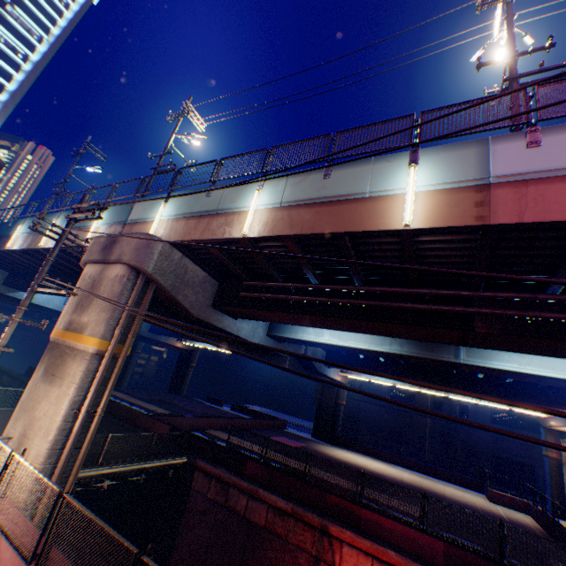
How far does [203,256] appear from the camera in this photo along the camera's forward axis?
41.2ft

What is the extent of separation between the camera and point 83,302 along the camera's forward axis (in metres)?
10.9

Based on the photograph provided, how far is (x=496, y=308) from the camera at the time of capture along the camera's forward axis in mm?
8484

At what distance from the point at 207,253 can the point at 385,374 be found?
11116mm

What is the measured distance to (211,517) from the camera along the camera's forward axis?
14484 mm

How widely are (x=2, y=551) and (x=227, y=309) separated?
9.60 metres

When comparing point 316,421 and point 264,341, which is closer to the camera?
point 264,341

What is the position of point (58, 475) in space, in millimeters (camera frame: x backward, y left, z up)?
(-8594, 6808, -5841)

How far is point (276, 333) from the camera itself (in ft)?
58.1

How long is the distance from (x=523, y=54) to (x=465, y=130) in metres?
7.90

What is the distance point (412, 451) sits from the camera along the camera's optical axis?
38.3 metres

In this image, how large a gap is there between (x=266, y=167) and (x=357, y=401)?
4213 cm

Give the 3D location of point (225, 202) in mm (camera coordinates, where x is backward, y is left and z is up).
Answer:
(-10703, 2191, 3027)

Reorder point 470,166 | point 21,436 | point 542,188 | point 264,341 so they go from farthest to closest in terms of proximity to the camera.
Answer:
point 264,341
point 21,436
point 470,166
point 542,188

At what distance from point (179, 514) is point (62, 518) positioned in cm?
1316

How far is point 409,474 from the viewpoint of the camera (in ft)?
86.2

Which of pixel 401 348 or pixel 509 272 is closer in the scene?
pixel 509 272

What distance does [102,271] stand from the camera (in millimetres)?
11258

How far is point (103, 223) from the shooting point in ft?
47.8

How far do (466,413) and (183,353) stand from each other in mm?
43525

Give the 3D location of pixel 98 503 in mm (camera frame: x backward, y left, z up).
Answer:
(-17859, 11636, -13925)

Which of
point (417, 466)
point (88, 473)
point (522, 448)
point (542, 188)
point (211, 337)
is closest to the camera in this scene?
point (542, 188)

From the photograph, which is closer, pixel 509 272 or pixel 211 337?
pixel 509 272
